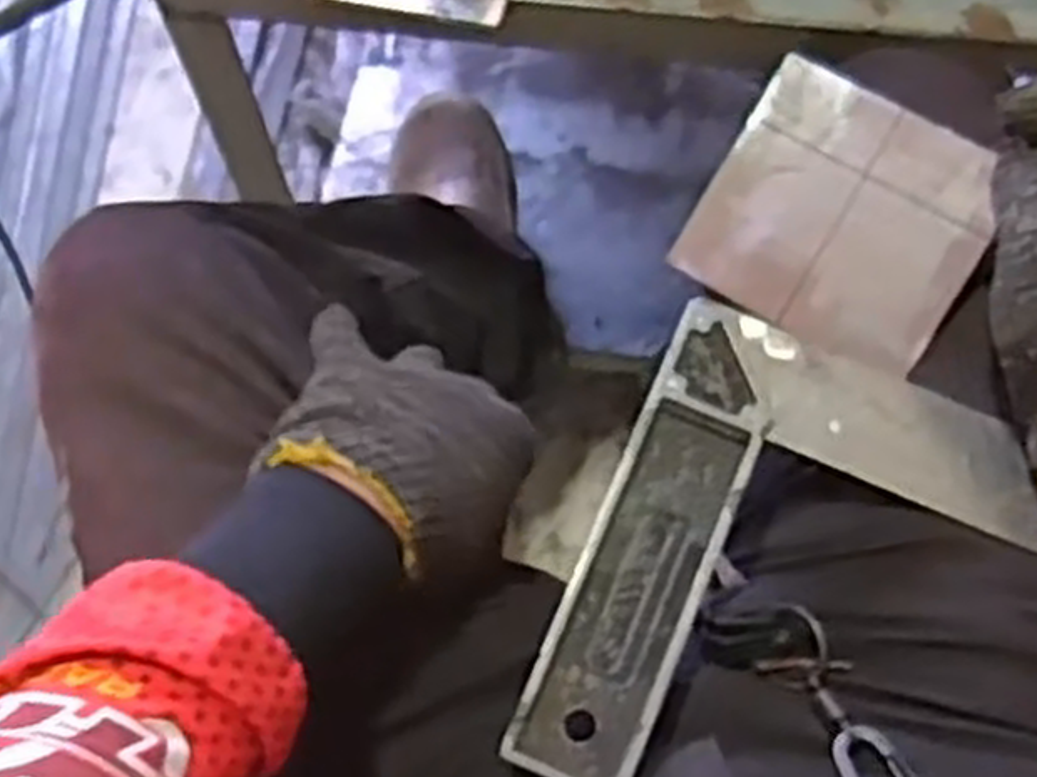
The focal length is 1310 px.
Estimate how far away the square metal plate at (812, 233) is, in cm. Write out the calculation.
Endpoints: (727, 152), (965, 287)
True size ~ 11.2 cm
Apparent size = sqrt((965 - 727)**2 + (287 - 152)**2) = 274 px
Distance = focal length * true size / apparent size = 1310 * 11.2 / 274 = 53.5 cm
